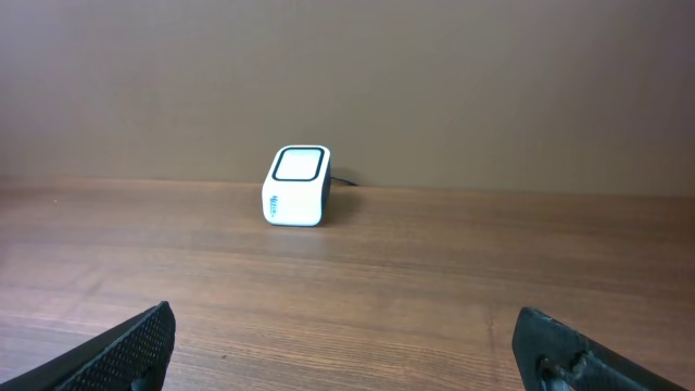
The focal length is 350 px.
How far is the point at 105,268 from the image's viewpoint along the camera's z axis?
45.0 centimetres

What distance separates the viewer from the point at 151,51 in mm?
614

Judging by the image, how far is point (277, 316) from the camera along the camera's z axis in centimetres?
35.7

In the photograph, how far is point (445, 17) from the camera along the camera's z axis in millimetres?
508

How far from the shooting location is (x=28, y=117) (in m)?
0.726

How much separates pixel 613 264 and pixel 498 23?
35.1cm

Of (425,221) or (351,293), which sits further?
(425,221)

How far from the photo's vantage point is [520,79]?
0.525 meters

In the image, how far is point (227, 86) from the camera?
61.7cm

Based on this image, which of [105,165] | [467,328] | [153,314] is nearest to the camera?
[153,314]

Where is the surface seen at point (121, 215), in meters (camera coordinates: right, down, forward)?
(-0.375, 0.036, 0.587)

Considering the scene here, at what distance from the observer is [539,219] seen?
20.02 inches

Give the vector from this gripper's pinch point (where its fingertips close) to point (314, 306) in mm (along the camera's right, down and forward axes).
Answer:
(-31, 83, 273)

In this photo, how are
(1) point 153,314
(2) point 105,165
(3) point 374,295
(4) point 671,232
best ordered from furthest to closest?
(2) point 105,165, (4) point 671,232, (3) point 374,295, (1) point 153,314

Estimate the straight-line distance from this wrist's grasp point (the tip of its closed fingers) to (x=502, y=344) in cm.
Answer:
27.8

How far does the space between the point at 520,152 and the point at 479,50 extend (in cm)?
17.7

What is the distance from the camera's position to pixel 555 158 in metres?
0.565

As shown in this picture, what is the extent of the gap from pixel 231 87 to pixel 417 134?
0.333 metres

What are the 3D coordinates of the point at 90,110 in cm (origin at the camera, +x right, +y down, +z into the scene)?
(-50.2, -16.6, 69.1)

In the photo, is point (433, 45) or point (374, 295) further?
point (433, 45)

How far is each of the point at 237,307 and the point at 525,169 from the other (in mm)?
491

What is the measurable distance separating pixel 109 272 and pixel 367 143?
0.423 metres

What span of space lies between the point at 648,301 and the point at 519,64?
1.132 feet

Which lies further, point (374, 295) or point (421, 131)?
point (421, 131)

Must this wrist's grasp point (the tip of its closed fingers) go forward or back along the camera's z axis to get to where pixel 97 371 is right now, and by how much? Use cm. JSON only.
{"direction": "back", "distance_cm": 2.9}

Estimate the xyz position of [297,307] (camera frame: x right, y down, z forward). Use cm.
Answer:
(-4.9, 11.9, 36.8)

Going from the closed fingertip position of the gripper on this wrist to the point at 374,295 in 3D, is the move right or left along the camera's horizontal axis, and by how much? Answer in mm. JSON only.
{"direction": "right", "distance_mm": 32}
